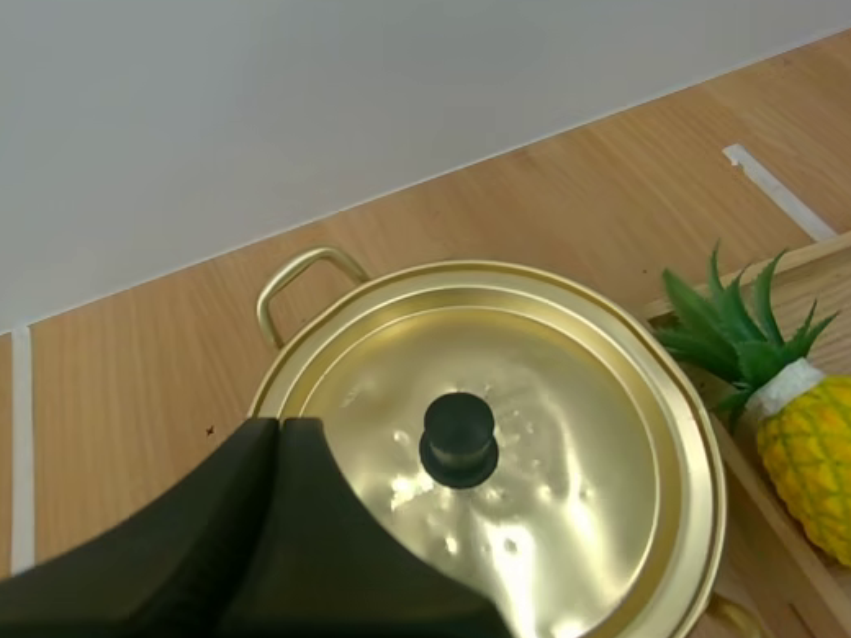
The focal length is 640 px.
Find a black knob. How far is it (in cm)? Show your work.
Location: (459, 437)
Edge pixels: (459, 393), (459, 488)
Size in the image = 488 - 393 = 95 px
Physical size ≈ 3.5 cm
Depth = focal length · physical size / size in the image = 640 · 3.5 / 95 = 23.6 cm
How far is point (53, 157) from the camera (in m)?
0.331
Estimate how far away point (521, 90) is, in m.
0.381
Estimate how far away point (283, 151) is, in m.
0.368
